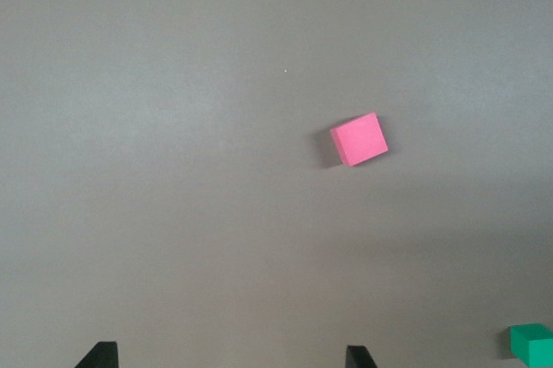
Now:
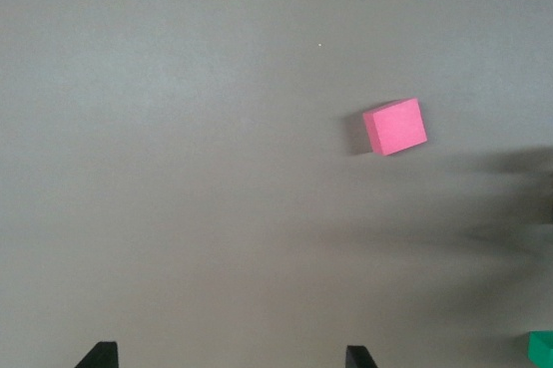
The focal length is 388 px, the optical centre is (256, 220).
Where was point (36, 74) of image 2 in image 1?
[32, 113]
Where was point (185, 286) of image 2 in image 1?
[177, 302]
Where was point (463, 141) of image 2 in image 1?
[425, 149]
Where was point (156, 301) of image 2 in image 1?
[150, 318]
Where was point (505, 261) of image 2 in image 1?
[478, 259]
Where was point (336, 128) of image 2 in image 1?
[307, 144]
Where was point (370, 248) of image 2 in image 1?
[349, 255]
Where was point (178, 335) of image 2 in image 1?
[173, 350]
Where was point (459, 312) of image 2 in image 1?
[440, 312]
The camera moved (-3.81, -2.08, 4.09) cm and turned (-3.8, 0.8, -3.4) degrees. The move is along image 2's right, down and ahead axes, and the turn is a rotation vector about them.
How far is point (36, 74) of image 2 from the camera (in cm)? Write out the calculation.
In image 1: (32, 113)
Lens distortion: small
With the camera's turn undone = (32, 113) rotated by (3.8, -0.8, 3.4) degrees = (27, 70)
Parallax in x = 27 - 36 = -9 px, too small to triangulate
Depth by eye ≈ 57.4 cm
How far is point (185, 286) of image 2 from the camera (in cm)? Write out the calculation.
In image 1: (177, 302)
Lens distortion: small
With the camera's turn undone = (177, 302) rotated by (3.8, -0.8, 3.4) degrees = (168, 271)
Parallax in x = 168 - 185 = -17 px
Pixels from centre = 168 - 256 = -88 px
Depth = (focal length × move right - pixels from centre × move ahead) / parallax = (388 × (-3.81) - (-88) × 4.09) / (-17) = (-1478.28 - (-359.92)) / (-17) = -1118.36 / (-17) = 65.8 cm
